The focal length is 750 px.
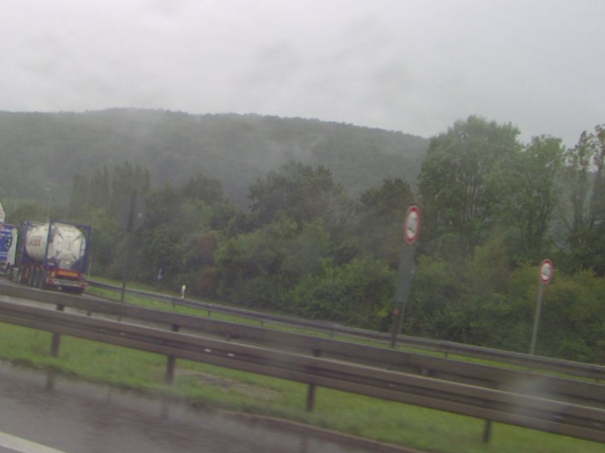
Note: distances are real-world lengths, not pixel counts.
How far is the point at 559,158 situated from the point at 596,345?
30164 mm

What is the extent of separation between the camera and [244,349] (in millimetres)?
8962

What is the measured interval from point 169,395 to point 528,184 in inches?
3002

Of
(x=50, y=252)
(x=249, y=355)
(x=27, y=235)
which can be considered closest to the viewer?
(x=249, y=355)

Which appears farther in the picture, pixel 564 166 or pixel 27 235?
pixel 564 166

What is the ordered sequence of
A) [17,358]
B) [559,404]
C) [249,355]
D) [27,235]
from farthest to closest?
[27,235] > [17,358] > [249,355] > [559,404]

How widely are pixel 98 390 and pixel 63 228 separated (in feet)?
112

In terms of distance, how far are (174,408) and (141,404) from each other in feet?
1.50

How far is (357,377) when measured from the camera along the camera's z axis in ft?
27.8

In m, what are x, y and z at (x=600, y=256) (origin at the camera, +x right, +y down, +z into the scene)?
(27.33, 2.92, 74.64)

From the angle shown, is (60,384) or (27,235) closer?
(60,384)

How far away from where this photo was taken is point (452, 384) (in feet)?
26.4

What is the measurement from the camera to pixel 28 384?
7.99m

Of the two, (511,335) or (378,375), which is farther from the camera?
(511,335)

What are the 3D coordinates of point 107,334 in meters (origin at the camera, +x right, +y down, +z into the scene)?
(-2.64, 1.41, 9.80)

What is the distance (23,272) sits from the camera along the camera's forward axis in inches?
1775

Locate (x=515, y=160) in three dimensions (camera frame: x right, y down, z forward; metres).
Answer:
(22.23, -6.62, 84.57)

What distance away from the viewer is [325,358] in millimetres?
8910

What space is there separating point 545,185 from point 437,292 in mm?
23902

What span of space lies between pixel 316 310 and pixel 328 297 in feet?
5.67

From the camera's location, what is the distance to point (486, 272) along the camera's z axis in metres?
59.4

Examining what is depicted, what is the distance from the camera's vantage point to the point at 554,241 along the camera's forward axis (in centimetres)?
2040

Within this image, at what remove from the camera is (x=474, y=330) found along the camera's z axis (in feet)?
198
